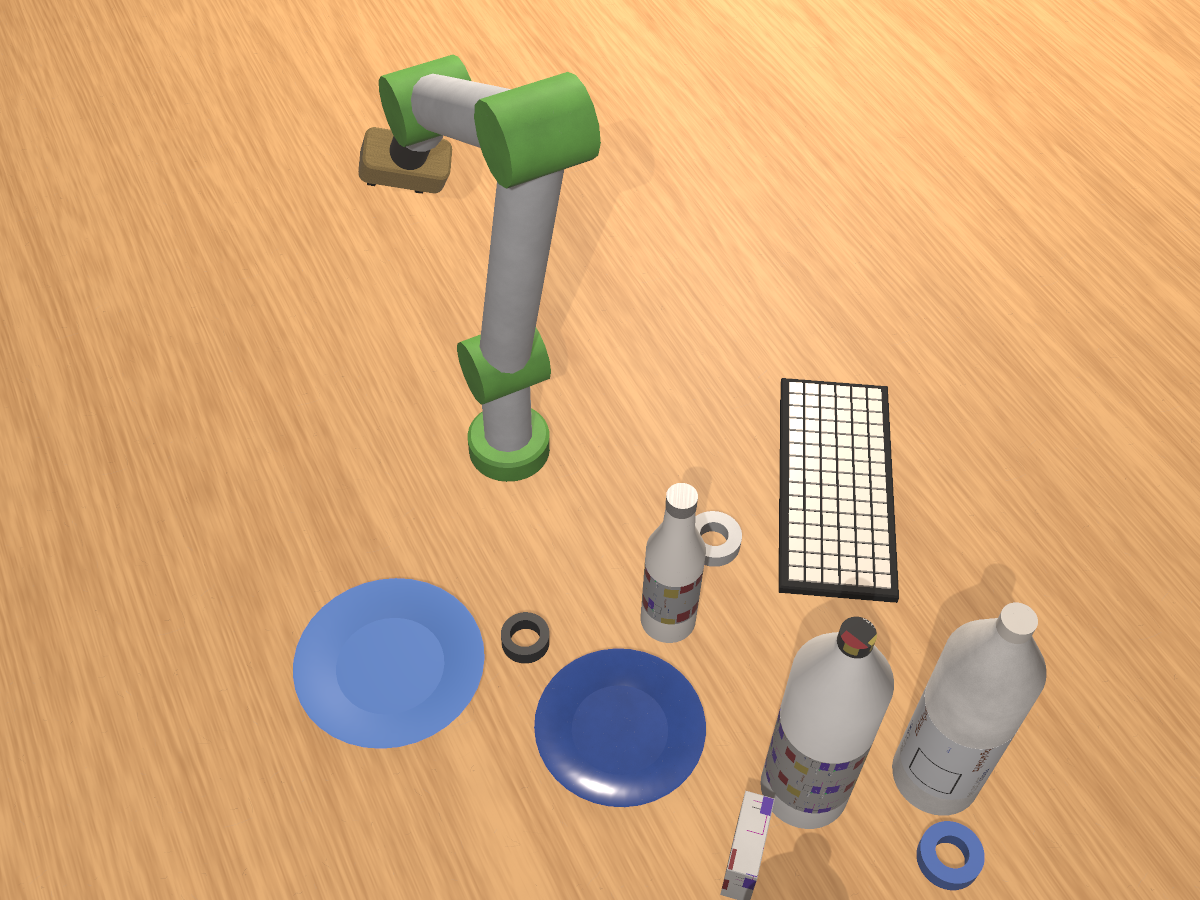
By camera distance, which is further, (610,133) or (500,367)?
(610,133)

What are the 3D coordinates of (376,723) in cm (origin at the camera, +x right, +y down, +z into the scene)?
(-22.7, 27.7, 134.2)

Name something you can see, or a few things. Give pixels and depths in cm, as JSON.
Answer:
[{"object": "keyboard", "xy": [836, 492], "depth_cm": 151.9}]

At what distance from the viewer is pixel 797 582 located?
4.741 feet

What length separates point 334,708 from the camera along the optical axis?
4.428ft

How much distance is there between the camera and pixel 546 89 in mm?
1046

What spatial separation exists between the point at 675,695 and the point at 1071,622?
17.52 inches

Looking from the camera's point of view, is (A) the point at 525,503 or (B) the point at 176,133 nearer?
(A) the point at 525,503

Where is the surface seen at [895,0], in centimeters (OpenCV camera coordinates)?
(47.4, -72.1, 212.1)

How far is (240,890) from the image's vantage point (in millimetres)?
1247

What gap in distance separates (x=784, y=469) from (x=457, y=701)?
0.468 m

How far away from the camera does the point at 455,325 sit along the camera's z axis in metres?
1.683

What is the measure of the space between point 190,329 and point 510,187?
722mm

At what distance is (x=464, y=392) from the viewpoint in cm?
161.7

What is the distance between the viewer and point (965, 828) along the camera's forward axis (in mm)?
1275

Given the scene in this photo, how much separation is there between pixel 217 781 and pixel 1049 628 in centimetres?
88.4

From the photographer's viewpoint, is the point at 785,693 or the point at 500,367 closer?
the point at 785,693

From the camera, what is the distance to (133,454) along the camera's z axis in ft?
5.093
